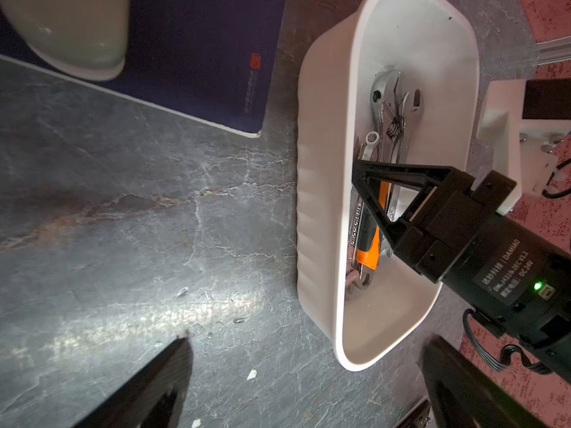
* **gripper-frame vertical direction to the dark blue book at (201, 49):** up
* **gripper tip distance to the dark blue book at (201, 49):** 14.4 cm
